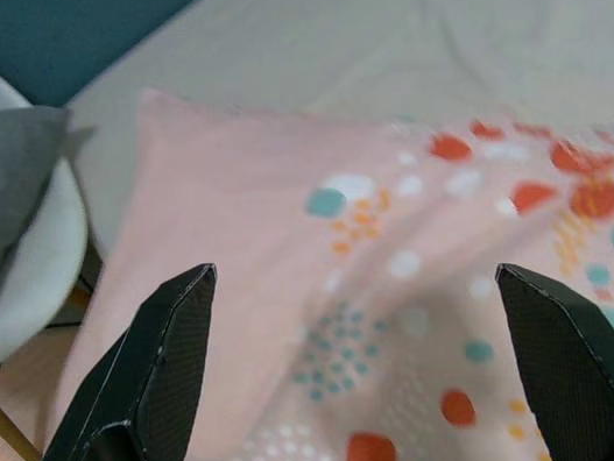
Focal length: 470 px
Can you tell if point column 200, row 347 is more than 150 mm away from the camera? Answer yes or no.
no
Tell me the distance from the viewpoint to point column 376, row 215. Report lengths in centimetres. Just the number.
31.5
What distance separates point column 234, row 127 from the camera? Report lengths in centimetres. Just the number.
42.6
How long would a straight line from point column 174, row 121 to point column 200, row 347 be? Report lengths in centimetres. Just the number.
40.4
